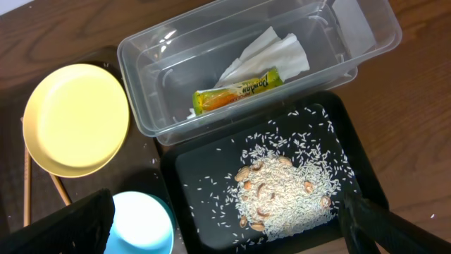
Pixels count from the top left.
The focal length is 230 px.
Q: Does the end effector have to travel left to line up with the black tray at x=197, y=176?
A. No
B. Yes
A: B.
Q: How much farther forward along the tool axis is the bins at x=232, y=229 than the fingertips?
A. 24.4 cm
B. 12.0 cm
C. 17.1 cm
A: C.
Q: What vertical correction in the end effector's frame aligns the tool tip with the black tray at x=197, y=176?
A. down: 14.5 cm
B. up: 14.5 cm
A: A.
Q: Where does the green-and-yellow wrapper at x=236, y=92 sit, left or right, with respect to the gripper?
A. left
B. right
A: B.
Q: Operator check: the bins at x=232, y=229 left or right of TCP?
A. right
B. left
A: A.
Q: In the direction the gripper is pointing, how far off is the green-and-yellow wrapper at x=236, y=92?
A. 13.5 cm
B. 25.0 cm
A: B.
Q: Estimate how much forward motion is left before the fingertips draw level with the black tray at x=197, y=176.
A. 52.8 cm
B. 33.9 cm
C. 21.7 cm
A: C.
